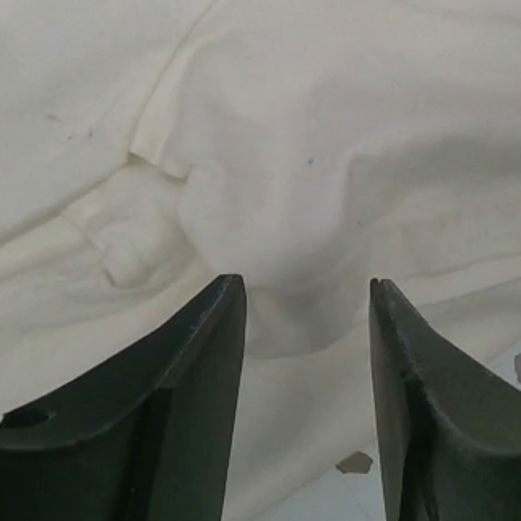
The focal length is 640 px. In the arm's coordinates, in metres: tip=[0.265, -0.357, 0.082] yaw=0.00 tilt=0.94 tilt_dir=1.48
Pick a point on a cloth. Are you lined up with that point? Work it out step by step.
Cloth: pixel (320, 43)
Spot straight below the gripper: (288, 278)
Error right in the picture ~ 0.010 m
Error up in the picture ~ 0.083 m
Picture right, in the arm's axes = (cos(yaw), sin(yaw)) = (cos(0.00), sin(0.00)) = (1.000, 0.000)
Picture up, in the arm's axes = (-sin(yaw), cos(yaw)) = (0.000, 1.000)
Move = error right * picture right + error up * picture up = 0.010 * (1.000, 0.000) + 0.083 * (0.000, 1.000) = (0.010, 0.083) m
Target = tip + move = (0.265, -0.357) + (0.010, 0.083) = (0.275, -0.274) m
Distance to move = sqrt(0.010**2 + 0.083**2) = 0.084 m
Lined up (within 0.02 m)? 0.084 >= 0.02, so no
